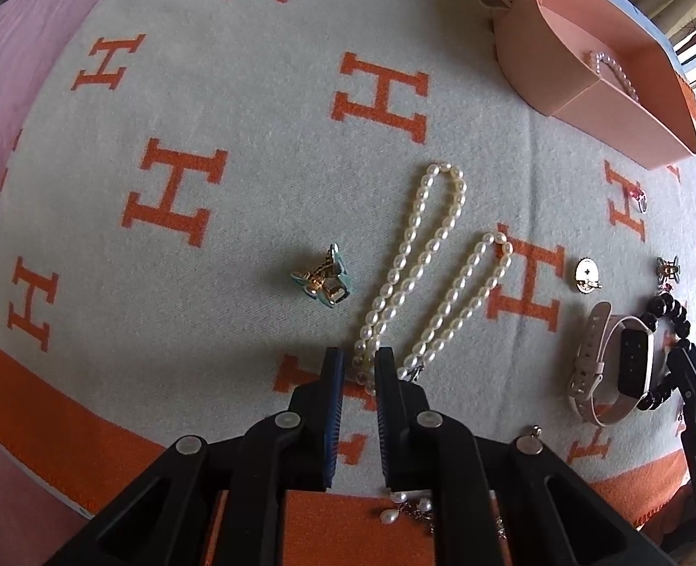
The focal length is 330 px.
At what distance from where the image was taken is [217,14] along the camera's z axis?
13.1 centimetres

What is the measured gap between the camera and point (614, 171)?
0.153 metres

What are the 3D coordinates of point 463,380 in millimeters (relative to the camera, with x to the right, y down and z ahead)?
(51, 45, 137)

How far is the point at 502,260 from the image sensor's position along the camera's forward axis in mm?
140

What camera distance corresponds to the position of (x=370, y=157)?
13.6 cm

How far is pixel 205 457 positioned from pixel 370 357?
0.263ft

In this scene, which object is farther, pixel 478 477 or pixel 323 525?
pixel 323 525

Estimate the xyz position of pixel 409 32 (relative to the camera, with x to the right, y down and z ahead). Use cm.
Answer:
(3.3, -14.0, 14.2)

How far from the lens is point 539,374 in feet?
0.462

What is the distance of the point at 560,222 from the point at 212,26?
0.222 m

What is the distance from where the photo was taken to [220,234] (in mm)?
129

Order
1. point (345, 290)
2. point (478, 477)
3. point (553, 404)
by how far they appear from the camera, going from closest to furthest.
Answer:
point (478, 477)
point (345, 290)
point (553, 404)

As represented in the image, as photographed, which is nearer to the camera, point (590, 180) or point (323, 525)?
point (323, 525)

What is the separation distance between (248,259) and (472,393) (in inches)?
4.52

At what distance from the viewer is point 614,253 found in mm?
150

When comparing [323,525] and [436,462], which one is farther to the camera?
[323,525]

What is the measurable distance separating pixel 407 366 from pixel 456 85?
143mm

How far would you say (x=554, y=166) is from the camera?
0.147 metres

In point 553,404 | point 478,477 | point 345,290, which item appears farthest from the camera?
point 553,404

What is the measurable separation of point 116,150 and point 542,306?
0.749 feet

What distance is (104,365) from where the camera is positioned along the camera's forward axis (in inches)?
4.77

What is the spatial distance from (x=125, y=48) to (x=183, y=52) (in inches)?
1.94

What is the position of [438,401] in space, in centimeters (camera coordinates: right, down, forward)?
(4.0, 5.3, 13.5)
